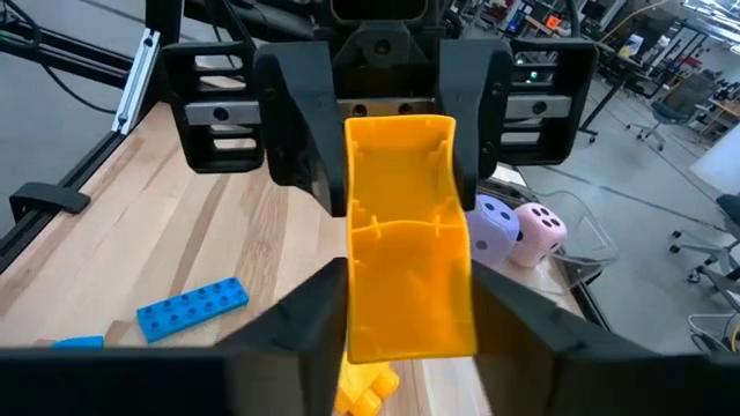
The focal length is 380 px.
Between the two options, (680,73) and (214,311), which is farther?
(680,73)

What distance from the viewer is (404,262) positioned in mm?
99

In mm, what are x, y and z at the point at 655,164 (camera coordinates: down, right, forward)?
(-630, 3974, 5176)

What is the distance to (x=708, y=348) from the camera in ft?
7.71

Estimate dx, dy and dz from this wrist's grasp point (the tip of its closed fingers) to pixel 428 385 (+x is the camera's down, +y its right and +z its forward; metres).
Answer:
(0.171, 0.053, 0.295)

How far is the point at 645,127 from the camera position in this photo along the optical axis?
574.1 cm

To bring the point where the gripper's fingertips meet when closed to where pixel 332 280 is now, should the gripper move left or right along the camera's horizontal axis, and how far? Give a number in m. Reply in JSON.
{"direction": "left", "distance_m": 0.019}

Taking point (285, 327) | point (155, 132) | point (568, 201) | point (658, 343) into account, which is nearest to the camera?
point (285, 327)

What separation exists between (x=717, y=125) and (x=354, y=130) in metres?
7.23

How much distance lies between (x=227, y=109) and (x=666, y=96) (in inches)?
265.15

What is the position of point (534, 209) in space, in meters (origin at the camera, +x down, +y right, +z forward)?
(0.000, 0.273, 0.618)

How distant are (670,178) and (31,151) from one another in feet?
20.70

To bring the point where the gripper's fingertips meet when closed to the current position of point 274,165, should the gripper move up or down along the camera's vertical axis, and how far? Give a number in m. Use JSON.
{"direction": "up", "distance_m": 0.038}

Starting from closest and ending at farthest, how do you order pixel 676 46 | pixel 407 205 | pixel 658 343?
pixel 407 205 → pixel 658 343 → pixel 676 46

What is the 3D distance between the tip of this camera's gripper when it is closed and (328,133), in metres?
0.05

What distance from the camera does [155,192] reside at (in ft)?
1.49

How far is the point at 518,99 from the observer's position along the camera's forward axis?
16.7 centimetres

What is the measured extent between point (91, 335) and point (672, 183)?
20.081 feet

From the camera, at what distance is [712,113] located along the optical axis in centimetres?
517.1

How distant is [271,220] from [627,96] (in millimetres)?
7031

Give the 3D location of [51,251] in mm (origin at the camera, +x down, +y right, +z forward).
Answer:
(39, -302, 353)

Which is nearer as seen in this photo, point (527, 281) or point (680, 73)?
point (527, 281)

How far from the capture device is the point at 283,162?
0.16 m

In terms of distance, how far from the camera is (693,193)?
4761 millimetres

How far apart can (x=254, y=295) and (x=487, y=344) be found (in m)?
0.36

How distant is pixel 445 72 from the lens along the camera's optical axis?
0.14 meters
